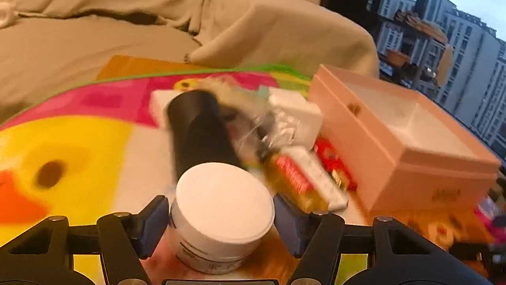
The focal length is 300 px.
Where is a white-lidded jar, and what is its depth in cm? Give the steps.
Location: (221, 212)
Edge pixels: (171, 207), (267, 231)
Size in pixels = √((267 - 171)² + (231 - 207)²) = 99 px
Real size ≈ 4.7 cm
Depth = focal length × real size / size in pixels = 300 × 4.7 / 99 = 14.2 cm
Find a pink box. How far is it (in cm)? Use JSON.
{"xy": [409, 157], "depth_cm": 19.8}
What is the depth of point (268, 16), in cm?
45.6
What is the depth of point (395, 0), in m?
2.463
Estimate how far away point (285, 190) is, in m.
0.205
